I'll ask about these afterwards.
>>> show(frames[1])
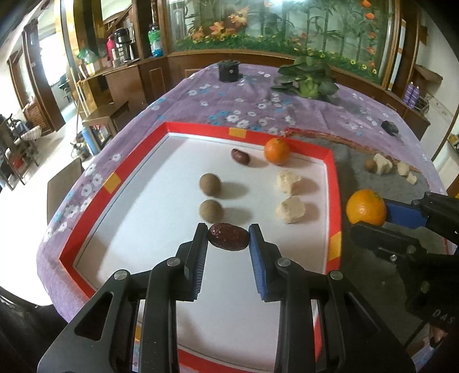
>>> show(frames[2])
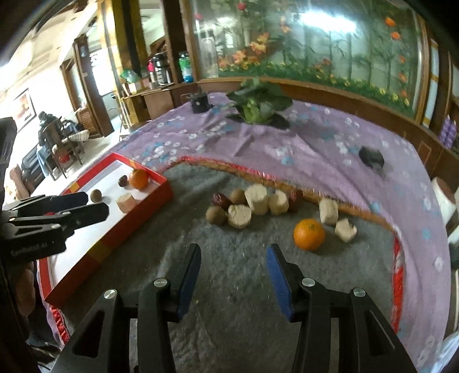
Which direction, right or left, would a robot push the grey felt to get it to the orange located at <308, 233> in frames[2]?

Right

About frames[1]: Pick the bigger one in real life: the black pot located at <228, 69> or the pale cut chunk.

The black pot

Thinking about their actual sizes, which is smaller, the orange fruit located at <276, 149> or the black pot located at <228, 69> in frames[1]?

The orange fruit

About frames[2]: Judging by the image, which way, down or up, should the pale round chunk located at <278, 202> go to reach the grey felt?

Down

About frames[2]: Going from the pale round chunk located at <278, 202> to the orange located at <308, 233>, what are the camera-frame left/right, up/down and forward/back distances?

Right: 23 millimeters / down: 31 millimeters / back: 36 millimeters

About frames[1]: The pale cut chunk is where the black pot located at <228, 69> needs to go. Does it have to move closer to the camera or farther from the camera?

Closer

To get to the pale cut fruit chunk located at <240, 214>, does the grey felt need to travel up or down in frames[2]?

Up

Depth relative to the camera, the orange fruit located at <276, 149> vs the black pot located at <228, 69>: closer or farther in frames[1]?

Closer

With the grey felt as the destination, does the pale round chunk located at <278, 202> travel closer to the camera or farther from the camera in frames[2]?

Closer

